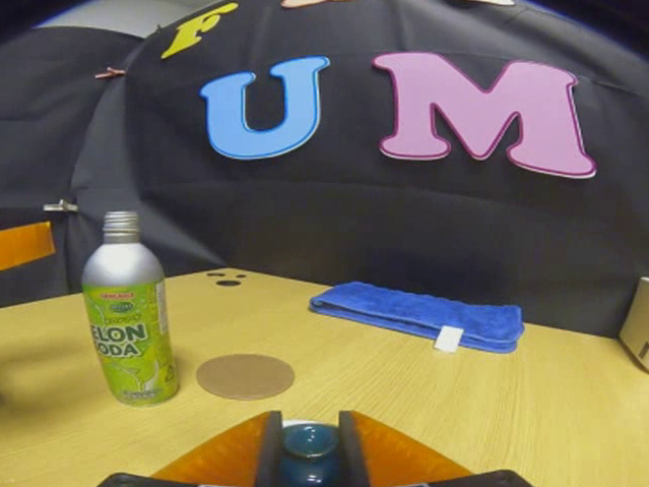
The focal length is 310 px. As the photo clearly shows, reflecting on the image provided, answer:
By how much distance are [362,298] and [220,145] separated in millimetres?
554

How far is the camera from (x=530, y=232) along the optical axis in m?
0.43

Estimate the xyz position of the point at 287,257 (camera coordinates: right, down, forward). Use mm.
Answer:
(-88, 38, 748)

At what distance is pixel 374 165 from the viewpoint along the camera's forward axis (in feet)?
1.84

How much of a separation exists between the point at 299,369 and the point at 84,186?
98.1 centimetres

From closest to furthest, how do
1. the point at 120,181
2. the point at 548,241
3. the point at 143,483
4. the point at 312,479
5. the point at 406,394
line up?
the point at 143,483
the point at 312,479
the point at 406,394
the point at 548,241
the point at 120,181

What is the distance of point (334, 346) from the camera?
36.8cm

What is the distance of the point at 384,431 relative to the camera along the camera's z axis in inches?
4.13

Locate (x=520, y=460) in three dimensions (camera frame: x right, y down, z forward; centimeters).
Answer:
(15.9, 16.9, 13.4)

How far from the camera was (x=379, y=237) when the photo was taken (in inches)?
23.83

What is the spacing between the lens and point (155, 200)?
92.5 cm

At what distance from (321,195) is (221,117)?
0.36 m

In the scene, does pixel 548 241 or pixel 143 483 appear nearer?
pixel 143 483

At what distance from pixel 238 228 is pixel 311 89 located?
449 mm

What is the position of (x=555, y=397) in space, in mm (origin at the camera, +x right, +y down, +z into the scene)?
(265, 165, 219)

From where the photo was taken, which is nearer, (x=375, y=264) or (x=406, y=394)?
(x=406, y=394)

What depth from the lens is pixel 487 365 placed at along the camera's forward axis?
1.018ft

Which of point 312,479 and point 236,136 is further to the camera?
point 236,136

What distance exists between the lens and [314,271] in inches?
28.39

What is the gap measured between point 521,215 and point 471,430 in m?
0.40

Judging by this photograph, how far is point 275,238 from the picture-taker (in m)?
0.74

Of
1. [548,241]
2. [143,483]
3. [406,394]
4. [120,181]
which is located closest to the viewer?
[143,483]

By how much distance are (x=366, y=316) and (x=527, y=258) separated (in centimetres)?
31.3
